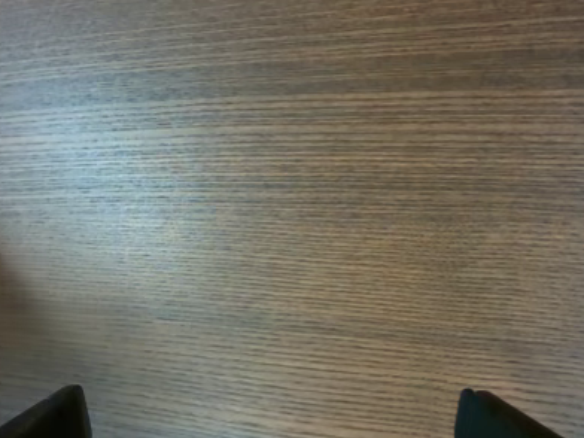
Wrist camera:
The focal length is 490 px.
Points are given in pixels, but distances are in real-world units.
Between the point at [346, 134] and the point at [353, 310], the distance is 7.3 cm.
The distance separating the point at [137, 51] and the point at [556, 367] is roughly 22.0 cm.
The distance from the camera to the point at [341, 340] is 20.3 cm.
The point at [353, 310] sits 20.2 cm from the camera.
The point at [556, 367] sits 18.3 cm from the camera.
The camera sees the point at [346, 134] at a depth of 19.9 cm.
